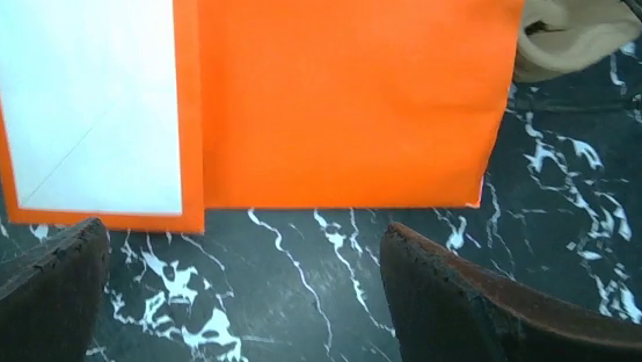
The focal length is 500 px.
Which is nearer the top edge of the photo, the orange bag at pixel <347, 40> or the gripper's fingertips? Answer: the orange bag at pixel <347, 40>
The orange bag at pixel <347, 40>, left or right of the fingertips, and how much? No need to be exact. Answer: 5 cm right
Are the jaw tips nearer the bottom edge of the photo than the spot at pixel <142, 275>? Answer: no
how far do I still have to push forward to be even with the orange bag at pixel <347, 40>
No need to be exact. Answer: 13 cm
